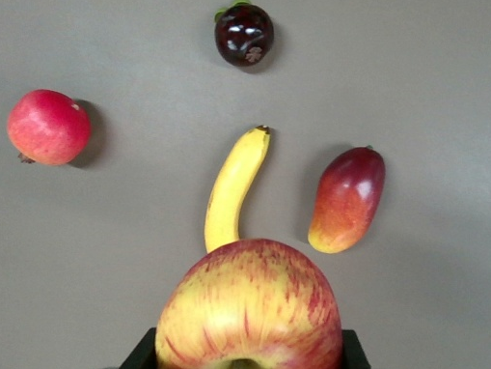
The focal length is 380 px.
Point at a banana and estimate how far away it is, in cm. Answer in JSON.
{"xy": [233, 184], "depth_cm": 40.4}
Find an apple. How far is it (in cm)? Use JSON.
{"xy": [248, 326], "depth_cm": 12.0}
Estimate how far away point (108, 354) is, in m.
0.500
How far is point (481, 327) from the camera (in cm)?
45.2
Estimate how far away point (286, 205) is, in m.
0.444
